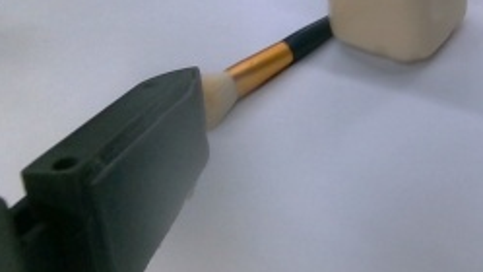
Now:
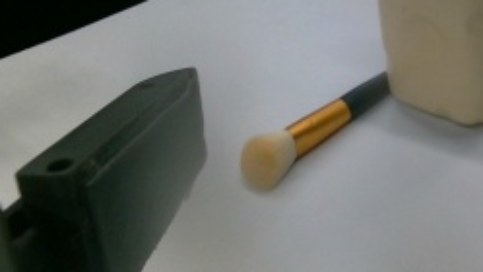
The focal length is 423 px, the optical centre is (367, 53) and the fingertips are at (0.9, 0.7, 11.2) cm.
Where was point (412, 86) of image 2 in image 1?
[351, 26]
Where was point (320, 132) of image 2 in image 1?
[261, 73]
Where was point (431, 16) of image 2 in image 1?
out of view
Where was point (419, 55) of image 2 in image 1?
out of view
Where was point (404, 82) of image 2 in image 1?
[344, 23]
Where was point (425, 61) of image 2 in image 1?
out of view
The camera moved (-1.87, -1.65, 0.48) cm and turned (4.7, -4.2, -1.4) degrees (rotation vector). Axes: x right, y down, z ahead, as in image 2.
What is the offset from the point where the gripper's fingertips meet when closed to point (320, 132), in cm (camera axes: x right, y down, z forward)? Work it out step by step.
In image 1: (261, 73)
Lens distortion: small
With the camera's turn undone = (261, 73) rotated by (-4.7, 4.2, 1.4) degrees = (292, 105)
Disparity in x = 292 - 320 = -28 px
Pixels from centre = 292 - 367 = -75 px
Depth = (focal length * move right - pixels from centre * move ahead) / disparity = (423 * (-1.87) - (-75) * 0.48) / (-28) = (-791.01 - (-36)) / (-28) = -755.01 / (-28) = 27.0 cm
Right of the camera = (x - centre x) * depth / focal length = (320 - 367) * 27.0 / 423 = -3.0 cm
Down from the camera = (y - centre y) * depth / focal length = (132 - 53) * 27.0 / 423 = 5.0 cm
Offset = (right, down, depth) - fingertips = (-3.0, 5.0, 27.0) - (0.9, 0.7, 11.2) = (-3.9, 4.3, 15.8) cm
Between the fingers? no
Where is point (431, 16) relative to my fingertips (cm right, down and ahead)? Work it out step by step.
In image 1: out of view, so can't triangulate
Depth by eye ~ 23.9 cm
Right of the camera = (x - centre x) * depth / focal length = (431 - 367) * 23.9 / 423 = 3.6 cm
Down from the camera = (y - centre y) * depth / focal length = (16 - 53) * 23.9 / 423 = -2.1 cm
Offset = (right, down, depth) - fingertips = (3.6, -2.1, 23.9) - (0.9, 0.7, 11.2) = (2.7, -2.8, 12.7) cm
Between the fingers? no
